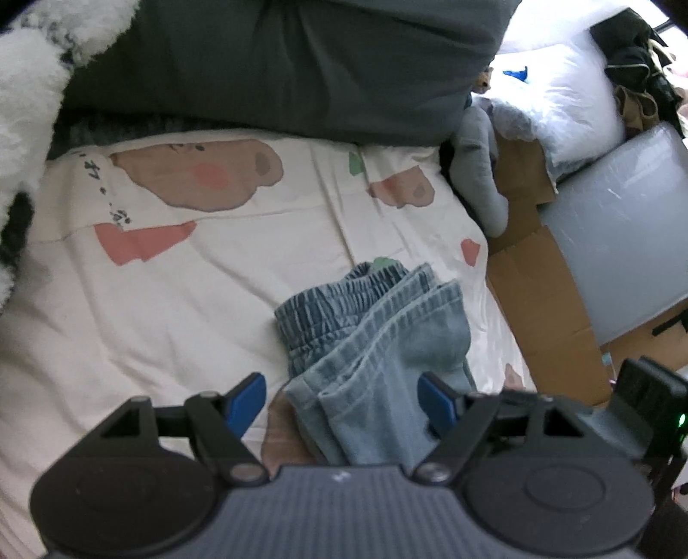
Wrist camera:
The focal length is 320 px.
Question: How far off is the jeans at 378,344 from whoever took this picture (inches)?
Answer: 9.8 inches

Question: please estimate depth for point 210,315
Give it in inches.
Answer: 9.2 inches

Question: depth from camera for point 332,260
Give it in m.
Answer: 0.349 meters

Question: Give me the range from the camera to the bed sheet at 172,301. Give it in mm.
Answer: 217 millimeters

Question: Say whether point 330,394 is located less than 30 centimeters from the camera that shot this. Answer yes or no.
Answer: yes

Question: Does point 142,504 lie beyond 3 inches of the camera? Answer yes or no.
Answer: no

